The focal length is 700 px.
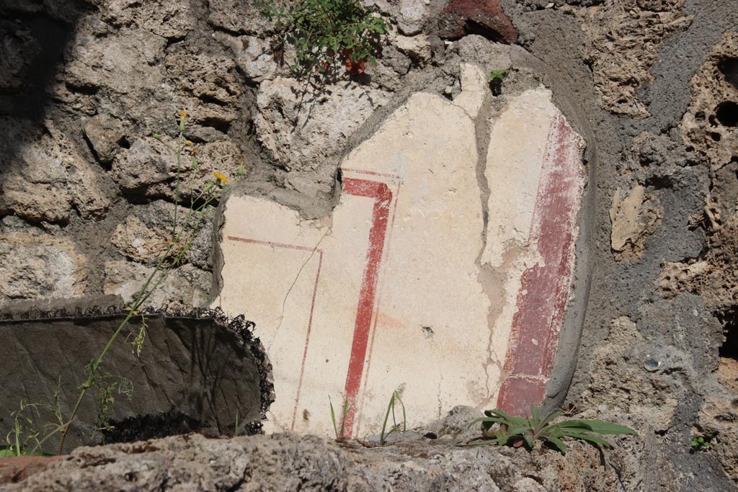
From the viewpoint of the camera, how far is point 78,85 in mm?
2301

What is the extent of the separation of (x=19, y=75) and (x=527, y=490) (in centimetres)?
200

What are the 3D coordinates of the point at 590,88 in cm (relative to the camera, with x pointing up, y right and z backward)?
(53, 74, -233)

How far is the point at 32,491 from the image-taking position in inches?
49.8

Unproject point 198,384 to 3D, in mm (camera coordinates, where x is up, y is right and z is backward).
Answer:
(-427, -526, -2148)

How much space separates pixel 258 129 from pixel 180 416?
0.97 m

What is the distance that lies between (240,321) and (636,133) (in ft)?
4.64

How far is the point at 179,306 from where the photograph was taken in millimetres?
2307

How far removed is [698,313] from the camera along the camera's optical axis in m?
2.21

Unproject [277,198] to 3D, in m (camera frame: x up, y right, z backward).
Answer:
(0.16, -0.30, -2.28)

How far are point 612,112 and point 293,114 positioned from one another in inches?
41.9

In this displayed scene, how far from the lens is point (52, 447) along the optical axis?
6.83 feet

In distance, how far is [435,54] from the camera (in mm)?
2387

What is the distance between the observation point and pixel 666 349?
7.30ft

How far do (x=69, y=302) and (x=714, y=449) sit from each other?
2104 millimetres

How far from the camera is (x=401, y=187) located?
7.50 feet

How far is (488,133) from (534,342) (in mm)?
696

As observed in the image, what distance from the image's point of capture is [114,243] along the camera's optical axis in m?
2.36
